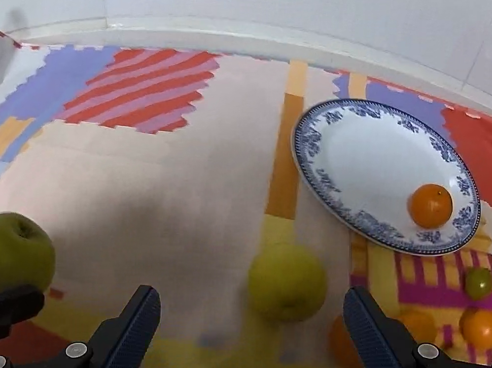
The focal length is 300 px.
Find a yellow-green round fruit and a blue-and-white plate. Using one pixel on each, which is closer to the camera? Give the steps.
Yellow-green round fruit: at (287, 279), depth: about 16.7 cm
Blue-and-white plate: at (364, 155), depth: about 30.3 cm
Comparison: 16.7 < 30.3
Closer: yellow-green round fruit
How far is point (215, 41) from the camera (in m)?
0.398
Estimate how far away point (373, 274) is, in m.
0.219
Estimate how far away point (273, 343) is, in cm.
18.2
